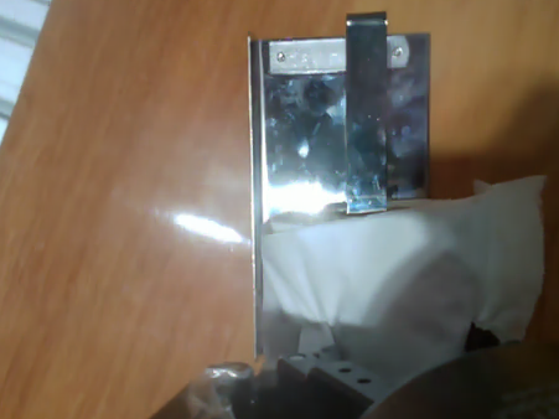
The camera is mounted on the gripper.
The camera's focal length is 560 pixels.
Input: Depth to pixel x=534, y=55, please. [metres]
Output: That's 0.322 metres.
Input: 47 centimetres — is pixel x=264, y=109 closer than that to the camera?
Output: yes
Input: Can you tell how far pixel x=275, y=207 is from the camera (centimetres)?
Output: It's roughly 32.2 centimetres from the lens.
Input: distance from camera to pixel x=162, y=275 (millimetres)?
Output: The depth is 330 millimetres.
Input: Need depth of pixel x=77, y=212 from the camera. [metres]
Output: Pixel x=77, y=212 sits about 0.331 metres away.
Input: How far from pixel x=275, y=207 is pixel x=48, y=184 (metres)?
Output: They're about 0.132 metres apart.
